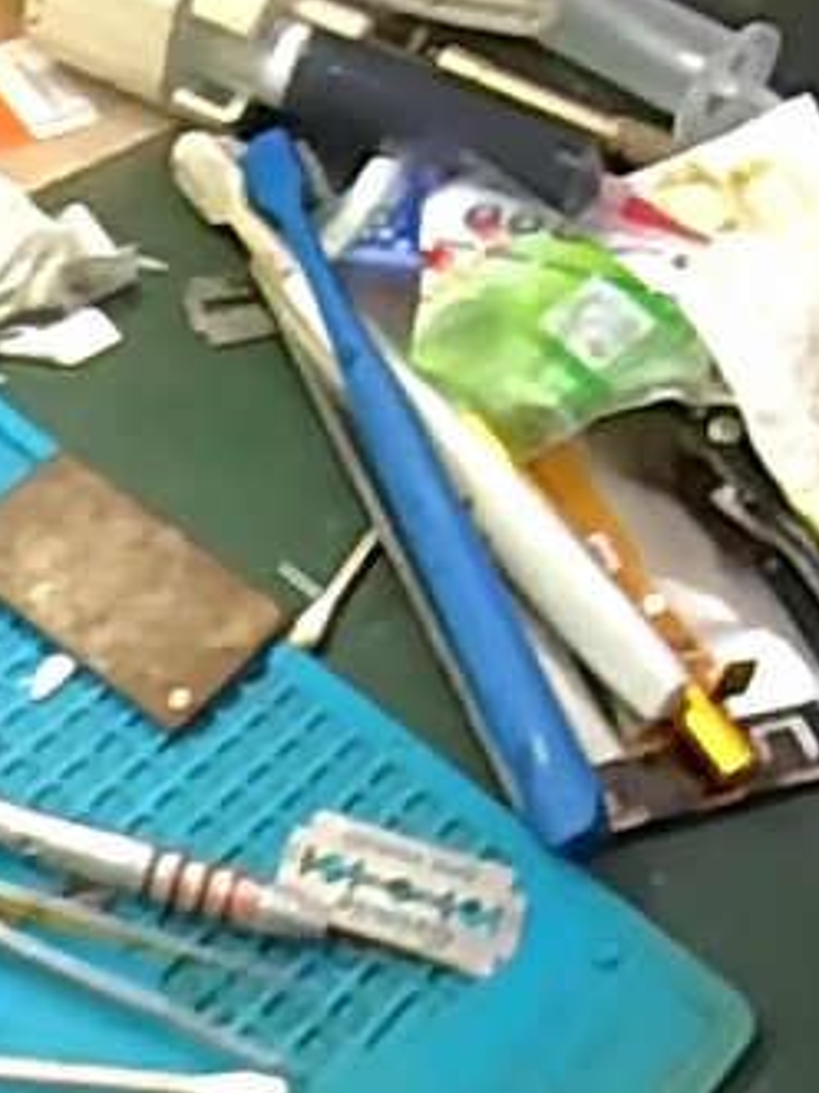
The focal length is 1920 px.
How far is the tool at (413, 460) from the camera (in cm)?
39.7
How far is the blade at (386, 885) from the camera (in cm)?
33.6
